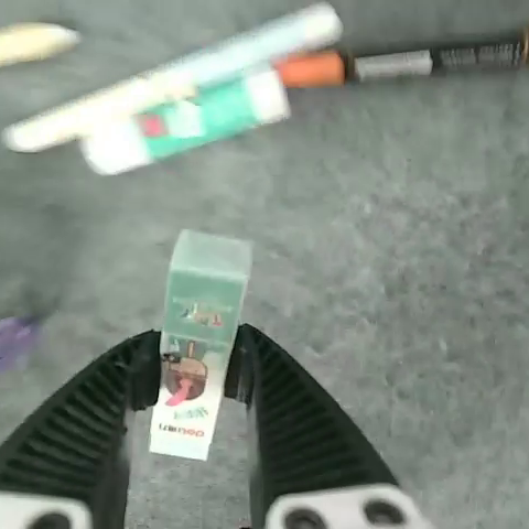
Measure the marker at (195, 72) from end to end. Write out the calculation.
Actual size ≈ 15.3 cm
Endpoints: (7, 145), (339, 18)
Size in pixels = √((339 - 7)² + (145 - 18)²) = 355 px
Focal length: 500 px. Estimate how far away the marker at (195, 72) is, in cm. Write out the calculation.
Depth = focal length × actual size / size in pixels = 500 × 15.3 / 355 = 21.5 cm
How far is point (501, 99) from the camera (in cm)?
21.0
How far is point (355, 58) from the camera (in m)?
0.21
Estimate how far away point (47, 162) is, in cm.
22.7
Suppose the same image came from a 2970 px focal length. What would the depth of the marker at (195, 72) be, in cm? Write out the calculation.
Depth = focal length × actual size / size in pixels = 2970 × 15.3 / 355 = 128.0 cm
